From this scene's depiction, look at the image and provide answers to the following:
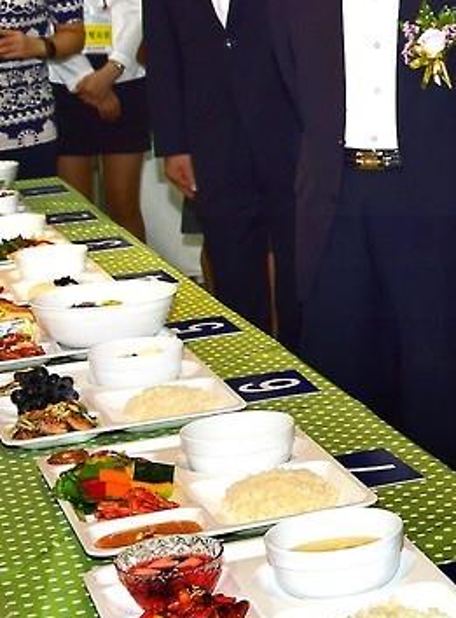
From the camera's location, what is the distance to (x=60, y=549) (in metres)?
1.76

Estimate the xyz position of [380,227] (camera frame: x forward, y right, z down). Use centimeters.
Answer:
(334, 30, -16)

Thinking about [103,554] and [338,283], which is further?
[338,283]

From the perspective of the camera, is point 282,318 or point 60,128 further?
point 60,128

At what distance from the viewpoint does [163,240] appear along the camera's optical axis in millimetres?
6393

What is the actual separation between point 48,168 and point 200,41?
2.36ft

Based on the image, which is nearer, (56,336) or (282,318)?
(56,336)

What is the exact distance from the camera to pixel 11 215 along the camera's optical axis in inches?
133

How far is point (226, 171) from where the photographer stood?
444 centimetres

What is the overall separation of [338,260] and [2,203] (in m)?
0.75

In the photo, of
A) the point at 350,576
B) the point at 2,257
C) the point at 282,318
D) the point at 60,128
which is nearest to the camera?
the point at 350,576

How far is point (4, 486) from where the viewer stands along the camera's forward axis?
6.45 ft

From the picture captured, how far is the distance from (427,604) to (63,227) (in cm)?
226

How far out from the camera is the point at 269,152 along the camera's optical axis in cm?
435

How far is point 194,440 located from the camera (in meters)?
1.89

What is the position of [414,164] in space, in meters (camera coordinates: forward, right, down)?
(3.28, 0.37, -0.28)

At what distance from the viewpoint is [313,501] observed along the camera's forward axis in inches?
69.1

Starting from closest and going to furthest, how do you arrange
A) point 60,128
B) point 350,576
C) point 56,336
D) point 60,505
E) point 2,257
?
1. point 350,576
2. point 60,505
3. point 56,336
4. point 2,257
5. point 60,128

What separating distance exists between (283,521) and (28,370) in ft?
2.47

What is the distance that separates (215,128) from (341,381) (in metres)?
1.11

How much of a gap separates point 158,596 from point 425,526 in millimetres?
348

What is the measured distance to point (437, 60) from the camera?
124 inches

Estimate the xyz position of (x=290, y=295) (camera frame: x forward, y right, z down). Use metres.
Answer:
(4.47, 0.17, -0.03)
